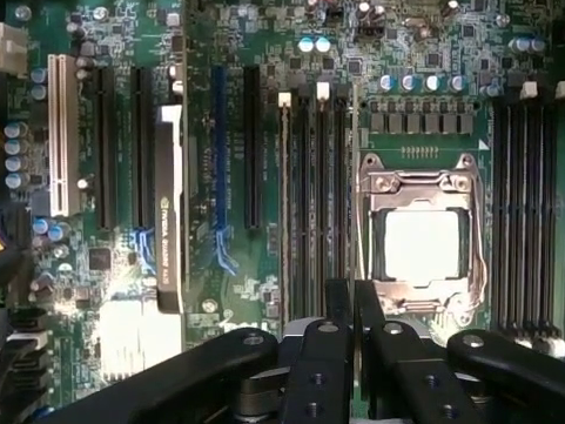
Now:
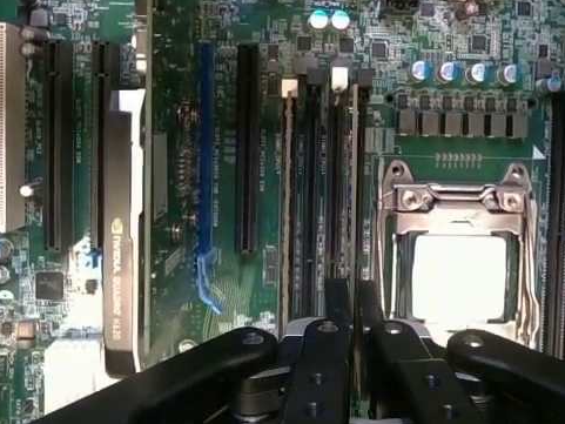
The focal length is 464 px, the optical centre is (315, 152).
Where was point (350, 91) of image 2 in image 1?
[332, 100]
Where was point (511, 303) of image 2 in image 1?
[464, 264]
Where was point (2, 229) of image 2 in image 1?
[66, 214]
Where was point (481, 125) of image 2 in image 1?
[436, 124]
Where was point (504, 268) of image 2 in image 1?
[457, 236]
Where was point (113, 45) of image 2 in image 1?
[147, 69]
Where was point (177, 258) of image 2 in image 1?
[204, 230]
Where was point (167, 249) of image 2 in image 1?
[198, 221]
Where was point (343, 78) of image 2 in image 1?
[325, 90]
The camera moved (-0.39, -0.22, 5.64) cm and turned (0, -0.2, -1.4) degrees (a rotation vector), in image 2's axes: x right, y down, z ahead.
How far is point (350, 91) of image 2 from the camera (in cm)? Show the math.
In image 1: (332, 100)
Lens distortion: small
Without the rotation = (332, 100) rotated by (0, 0.2, 1.4) degrees = (335, 100)
Parallax in x = 335 - 350 = -15 px
Pixels from centre = 335 - 315 = 20 px
Depth = (focal length × move right - pixels from centre × move ahead) / parallax = (464 × (-0.39) - 20 × 5.64) / (-15) = (-180.96 - 112.8) / (-15) = -293.76 / (-15) = 19.6 cm
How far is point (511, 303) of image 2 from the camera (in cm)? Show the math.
In image 1: (464, 264)
Lens distortion: small
Without the rotation = (464, 264) rotated by (0, 0.2, 1.4) degrees = (463, 268)
Parallax in x = 463 - 511 = -48 px
Pixels from centre = 463 - 315 = 148 px
Depth = (focal length × move right - pixels from centre × move ahead) / parallax = (464 × (-0.39) - 148 × 5.64) / (-48) = (-180.96 - 834.72) / (-48) = -1015.68 / (-48) = 21.2 cm
